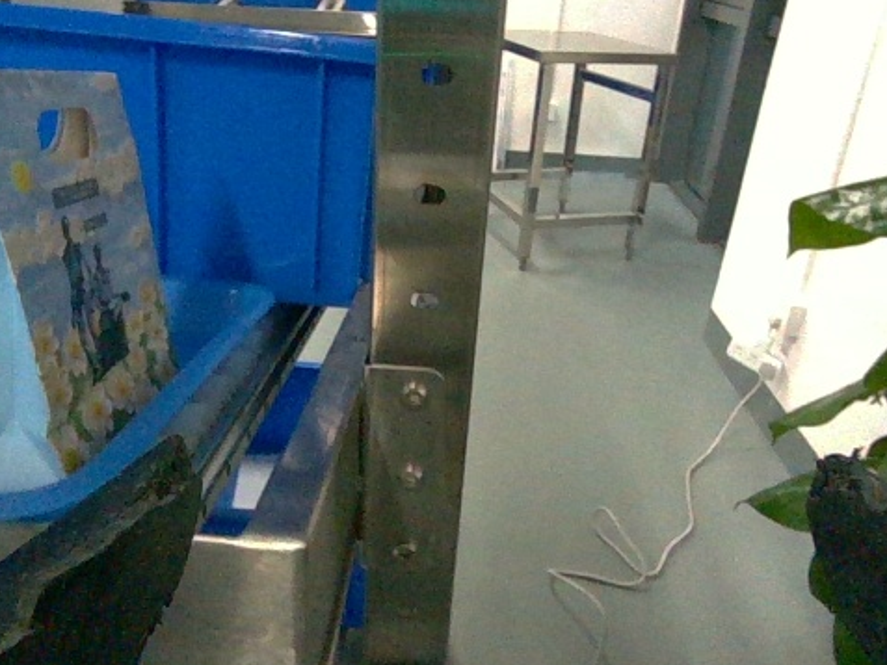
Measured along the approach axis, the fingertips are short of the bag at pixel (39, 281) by 5.9in.
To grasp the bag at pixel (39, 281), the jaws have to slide left.
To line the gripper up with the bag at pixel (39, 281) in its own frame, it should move 6.0in to the left and 2.2in down.
